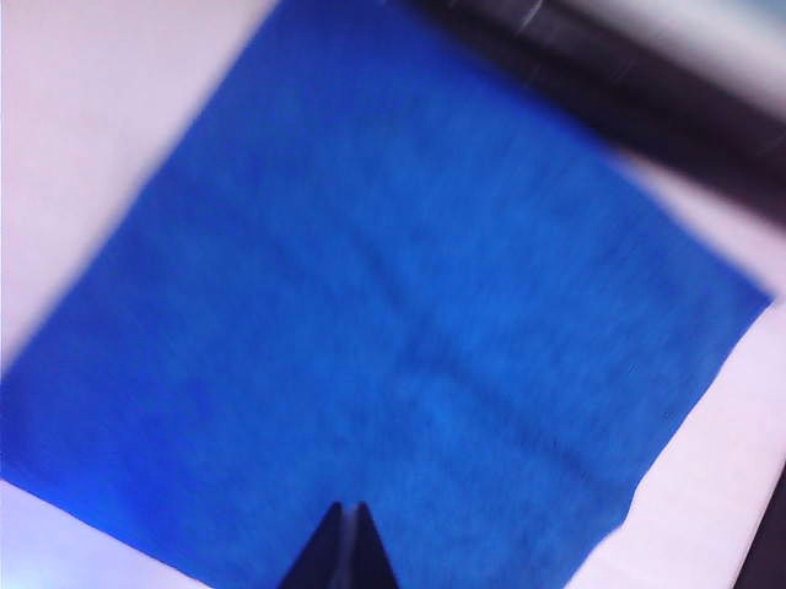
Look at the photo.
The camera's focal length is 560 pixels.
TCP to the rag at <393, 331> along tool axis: 0.17 metres.
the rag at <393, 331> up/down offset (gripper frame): 0.08 metres down.
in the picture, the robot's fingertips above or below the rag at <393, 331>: Below.
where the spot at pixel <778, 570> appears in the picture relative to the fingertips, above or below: Below.
